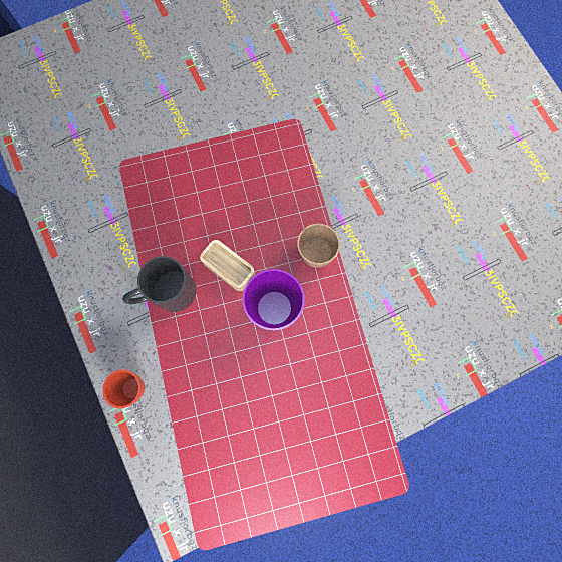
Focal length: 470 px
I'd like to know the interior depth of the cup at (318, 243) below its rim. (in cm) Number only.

4.8

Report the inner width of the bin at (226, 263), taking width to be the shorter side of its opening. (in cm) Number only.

3.6

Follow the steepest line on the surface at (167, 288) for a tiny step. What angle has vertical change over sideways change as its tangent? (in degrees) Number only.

0

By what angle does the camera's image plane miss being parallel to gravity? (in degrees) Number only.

78

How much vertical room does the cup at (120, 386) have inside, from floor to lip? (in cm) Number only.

5.5

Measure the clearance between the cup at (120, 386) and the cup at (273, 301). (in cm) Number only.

19.1

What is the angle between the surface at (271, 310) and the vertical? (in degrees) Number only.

90

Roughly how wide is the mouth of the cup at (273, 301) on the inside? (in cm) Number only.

8.7

